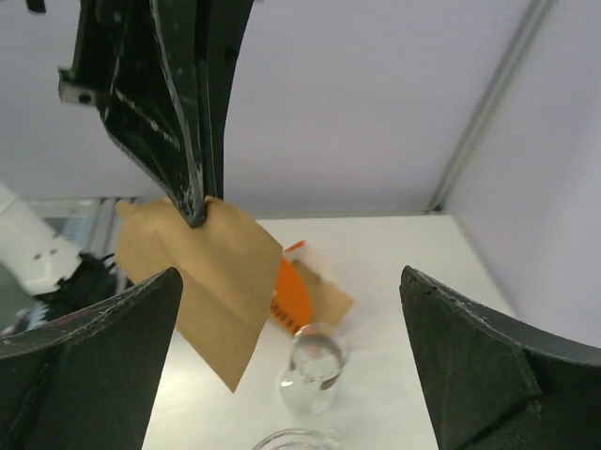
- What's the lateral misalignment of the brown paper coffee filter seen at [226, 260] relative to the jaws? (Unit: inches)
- 1.1 inches left
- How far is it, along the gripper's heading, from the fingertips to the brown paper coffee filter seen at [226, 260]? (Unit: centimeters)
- 1.5 centimeters
